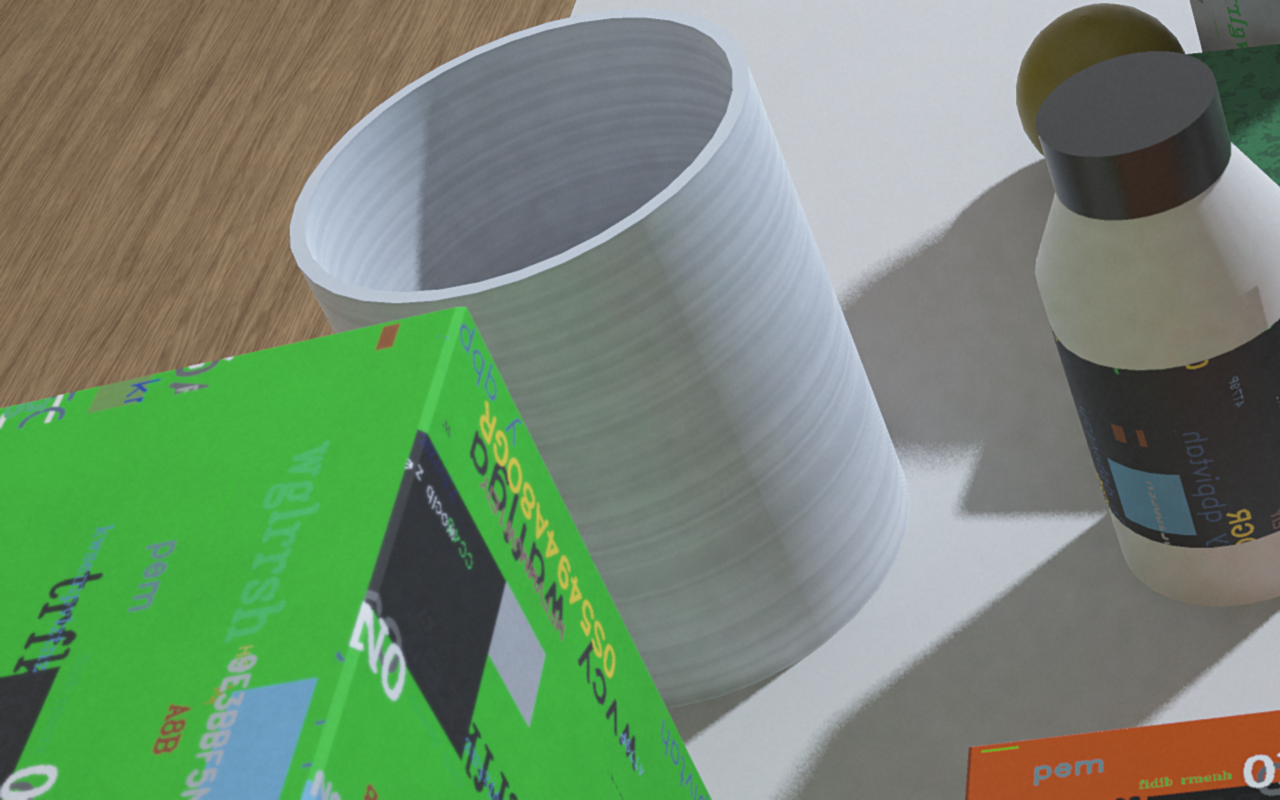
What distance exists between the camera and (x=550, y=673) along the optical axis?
0.256 meters

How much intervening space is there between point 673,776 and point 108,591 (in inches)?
3.27

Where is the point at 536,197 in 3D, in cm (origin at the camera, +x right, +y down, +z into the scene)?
(-2.2, -4.2, 48.6)

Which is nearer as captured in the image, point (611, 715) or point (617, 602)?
point (611, 715)

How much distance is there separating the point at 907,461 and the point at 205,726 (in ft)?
0.963

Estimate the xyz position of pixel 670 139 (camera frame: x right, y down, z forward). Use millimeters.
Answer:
(6, -53, 474)

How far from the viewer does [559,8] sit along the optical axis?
8.024ft

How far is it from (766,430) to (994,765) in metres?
0.089

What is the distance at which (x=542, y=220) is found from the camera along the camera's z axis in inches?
19.27

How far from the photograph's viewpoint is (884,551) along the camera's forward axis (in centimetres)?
46.2

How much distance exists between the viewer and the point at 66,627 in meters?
0.231

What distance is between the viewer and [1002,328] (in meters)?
0.512

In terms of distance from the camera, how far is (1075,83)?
39.6cm

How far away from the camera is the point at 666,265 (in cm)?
40.2

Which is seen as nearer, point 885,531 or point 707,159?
point 707,159

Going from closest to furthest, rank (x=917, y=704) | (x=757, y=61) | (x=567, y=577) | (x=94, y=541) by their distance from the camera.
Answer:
(x=94, y=541)
(x=567, y=577)
(x=917, y=704)
(x=757, y=61)

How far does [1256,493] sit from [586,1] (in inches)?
13.98
